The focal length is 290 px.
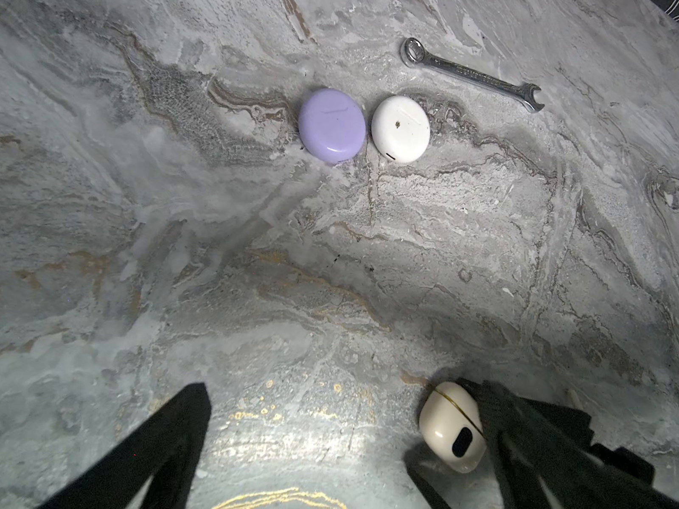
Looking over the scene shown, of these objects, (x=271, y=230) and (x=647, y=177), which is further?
(x=647, y=177)

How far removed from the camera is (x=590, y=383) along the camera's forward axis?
0.285m

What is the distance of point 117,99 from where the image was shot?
16.9cm

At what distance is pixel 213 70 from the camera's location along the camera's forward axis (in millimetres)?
189

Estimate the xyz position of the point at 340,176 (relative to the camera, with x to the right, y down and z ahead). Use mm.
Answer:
(1, -56, 214)

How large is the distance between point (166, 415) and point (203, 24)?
0.725 ft

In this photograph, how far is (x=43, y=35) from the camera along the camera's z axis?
6.25 inches

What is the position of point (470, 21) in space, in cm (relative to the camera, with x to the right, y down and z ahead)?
(13.5, -22.4, 27.6)

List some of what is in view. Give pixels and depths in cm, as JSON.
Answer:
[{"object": "white case", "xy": [400, 128], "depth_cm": 21.1}, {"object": "lavender case", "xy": [332, 126], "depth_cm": 19.5}]

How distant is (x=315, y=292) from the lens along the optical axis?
0.656ft

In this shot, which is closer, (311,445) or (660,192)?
(311,445)

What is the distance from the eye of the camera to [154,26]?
17.8cm

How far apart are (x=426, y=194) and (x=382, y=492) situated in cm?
20.9

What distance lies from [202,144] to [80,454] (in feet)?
0.554

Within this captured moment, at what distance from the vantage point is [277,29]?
0.678 ft

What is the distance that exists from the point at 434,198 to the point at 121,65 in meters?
0.235

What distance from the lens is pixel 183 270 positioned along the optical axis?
17.4 cm

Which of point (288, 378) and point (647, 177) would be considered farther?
point (647, 177)
